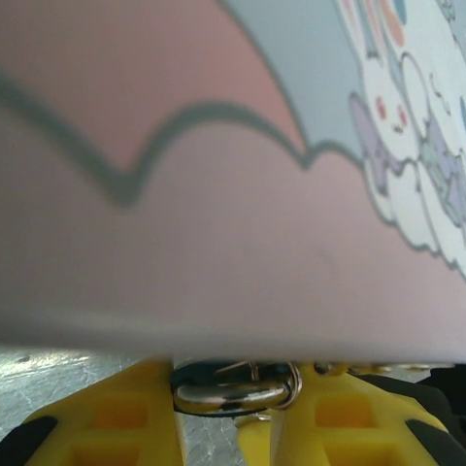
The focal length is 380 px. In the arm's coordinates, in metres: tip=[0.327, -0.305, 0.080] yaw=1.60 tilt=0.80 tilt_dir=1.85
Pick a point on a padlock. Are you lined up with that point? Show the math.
Padlock: pixel (233, 391)
Where the gripper would land, going straight down: (102, 297)
Gap right in the image ≈ -0.018 m (measured parallel to the ground, though from here the point appears right of the landing spot)
Gap up in the image ≈ 0.017 m (measured parallel to the ground, though from here the point appears below the landing spot)
Image right, in the arm's axes = (cos(yaw), sin(yaw)) = (cos(1.60), sin(1.60)) = (-0.029, 1.000)
Image up, in the arm's axes = (-sin(yaw), cos(yaw)) = (-1.000, -0.029)
Move = gap right × image right + gap up × image up = -0.018 × (-0.029, 1.000) + 0.017 × (-1.000, -0.029) = (-0.016, -0.018) m
Goal = tip + move = (0.327, -0.305) + (-0.016, -0.018) = (0.311, -0.323) m
Distance to move = √((-0.016)² + (-0.018)²) = 0.024 m
Lined up (within 0.02 m)? 0.024 ≥ 0.02, so no
